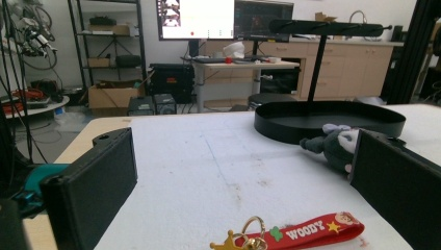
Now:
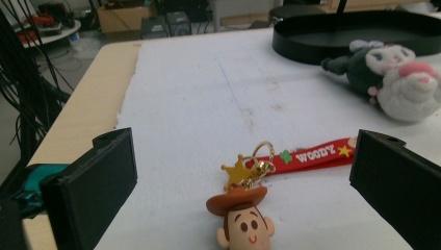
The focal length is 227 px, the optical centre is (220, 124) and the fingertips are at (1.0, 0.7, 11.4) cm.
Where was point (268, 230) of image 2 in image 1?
out of view
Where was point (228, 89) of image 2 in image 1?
[214, 164]
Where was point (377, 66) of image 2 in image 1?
[348, 145]
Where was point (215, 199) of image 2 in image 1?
out of view
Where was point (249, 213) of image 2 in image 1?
out of view
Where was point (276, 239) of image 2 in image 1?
out of view
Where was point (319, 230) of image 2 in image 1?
out of view
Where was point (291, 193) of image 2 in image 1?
out of view
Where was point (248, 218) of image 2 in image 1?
out of view
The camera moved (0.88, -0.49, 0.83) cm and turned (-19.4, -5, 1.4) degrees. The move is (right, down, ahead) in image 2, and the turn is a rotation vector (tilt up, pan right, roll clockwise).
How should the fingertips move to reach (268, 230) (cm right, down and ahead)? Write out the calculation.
In image 1: out of view, so can't triangulate
Depth by eye ≈ 13.8 cm
Right of the camera = (x - centre x) × depth / focal length = (268 - 220) × 13.8 / 227 = 2.9 cm
Down from the camera = (y - centre y) × depth / focal length = (230 - 124) × 13.8 / 227 = 6.4 cm
From the fingertips = (right, down, depth) - fingertips = (2.9, 6.4, 13.8) - (1.0, 0.7, 11.4) = (1.9, 5.7, 2.4) cm
If I closed now, would that point be between the fingertips? no
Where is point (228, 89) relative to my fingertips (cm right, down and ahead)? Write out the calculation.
In image 1: (214, 164)
Lens distortion: small
With the camera's turn undone = (214, 164) rotated by (19.4, 5, -1.4) degrees = (234, 86)
Parallax in x = 234 - 228 = 6 px, too small to triangulate
Depth by eye ≈ 29.3 cm
Right of the camera = (x - centre x) × depth / focal length = (228 - 220) × 29.3 / 227 = 1.0 cm
Down from the camera = (y - centre y) × depth / focal length = (89 - 124) × 29.3 / 227 = -4.5 cm
From the fingertips = (right, down, depth) - fingertips = (1.0, -4.5, 29.3) - (1.0, 0.7, 11.4) = (0.0, -5.2, 17.9) cm
If I closed now, would that point be between the fingertips? no
